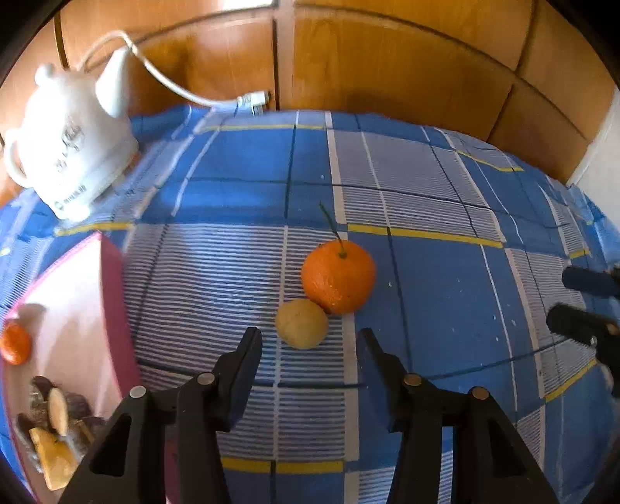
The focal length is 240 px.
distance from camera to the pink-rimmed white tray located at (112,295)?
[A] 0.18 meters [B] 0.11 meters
B
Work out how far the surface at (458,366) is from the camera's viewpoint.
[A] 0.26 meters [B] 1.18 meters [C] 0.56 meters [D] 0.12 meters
D
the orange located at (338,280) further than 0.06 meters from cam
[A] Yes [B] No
A
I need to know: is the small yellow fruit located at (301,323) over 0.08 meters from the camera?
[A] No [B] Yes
B
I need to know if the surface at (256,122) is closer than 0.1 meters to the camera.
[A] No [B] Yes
A
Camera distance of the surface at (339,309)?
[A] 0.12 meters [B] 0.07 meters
A
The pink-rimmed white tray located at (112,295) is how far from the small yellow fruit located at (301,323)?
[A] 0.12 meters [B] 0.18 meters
A
